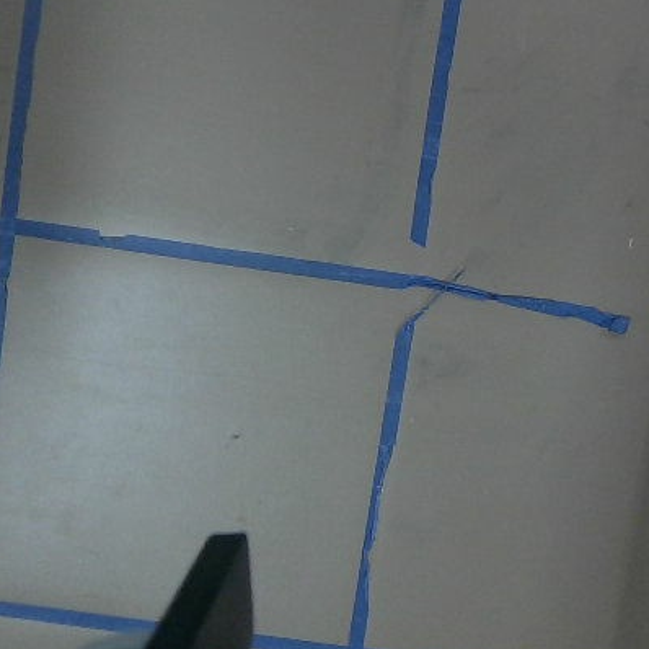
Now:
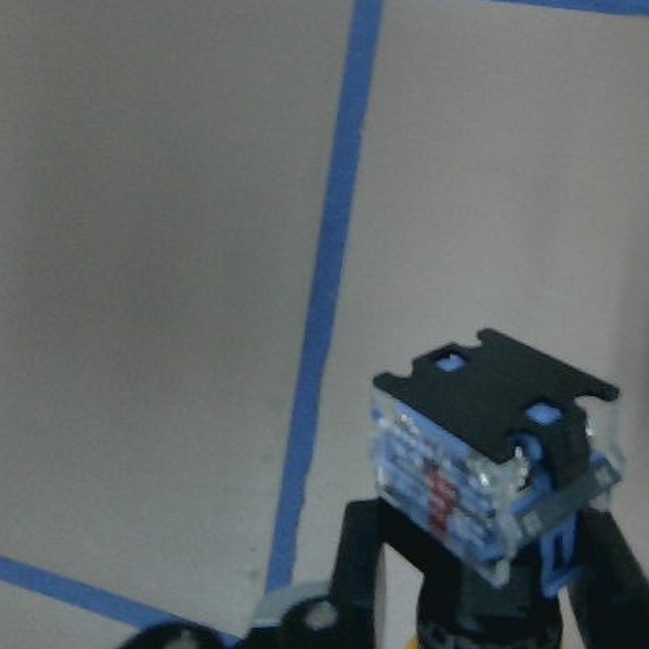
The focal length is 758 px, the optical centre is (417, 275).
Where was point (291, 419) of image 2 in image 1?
[16, 79]
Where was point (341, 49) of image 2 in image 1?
out of view
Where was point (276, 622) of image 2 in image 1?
on the gripper
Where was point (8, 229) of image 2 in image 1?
out of view
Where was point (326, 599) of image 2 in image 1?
on the gripper
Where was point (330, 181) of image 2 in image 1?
out of view
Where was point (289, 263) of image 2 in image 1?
out of view
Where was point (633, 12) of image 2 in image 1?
out of view
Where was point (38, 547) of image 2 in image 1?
out of view
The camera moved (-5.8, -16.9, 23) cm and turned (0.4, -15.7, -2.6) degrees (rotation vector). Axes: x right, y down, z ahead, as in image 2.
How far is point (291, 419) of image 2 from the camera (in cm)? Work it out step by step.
Same point in image 1: (16, 79)
Lens distortion: small
Corrected for the turn = (16, 79) rotated by (-0.4, 15.7, 2.6) degrees = (262, 91)
Shift in y = 91 - 419 = -328 px
Pixels from centre = 91 - 275 = -184 px
Depth = (focal length * move down - pixels from centre * move ahead) / shift = (758 * (-16.9) - (-184) * 23) / (-328) = (-12810.2 - (-4232)) / (-328) = -8578.2 / (-328) = 26.2 cm
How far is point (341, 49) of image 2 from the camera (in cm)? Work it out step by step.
Same point in image 1: out of view, so can't triangulate
Estimated depth ≈ 24.7 cm
